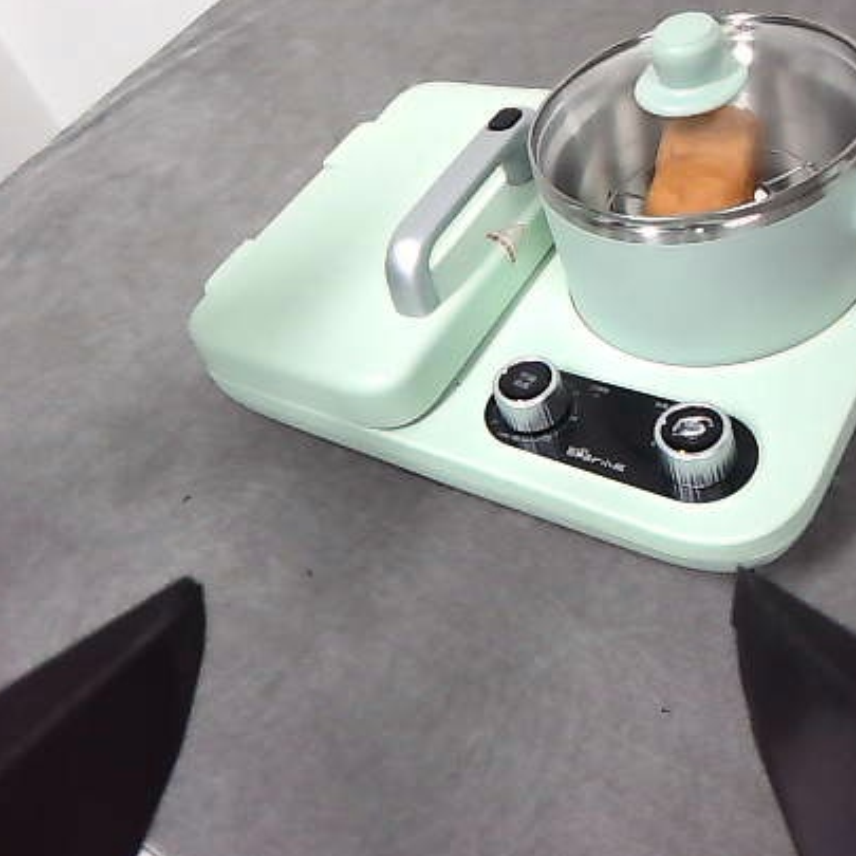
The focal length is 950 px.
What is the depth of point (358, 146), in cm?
61.9
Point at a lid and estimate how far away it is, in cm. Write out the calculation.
Location: (810, 83)
Edges: (704, 15), (704, 239)
Size in the image = 239 - 15 = 224 px
Actual size ≈ 9.9 cm
Depth = focal length * actual size / size in the image = 950 * 9.9 / 224 = 42.0 cm
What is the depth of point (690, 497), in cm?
40.8
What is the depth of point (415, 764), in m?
0.421
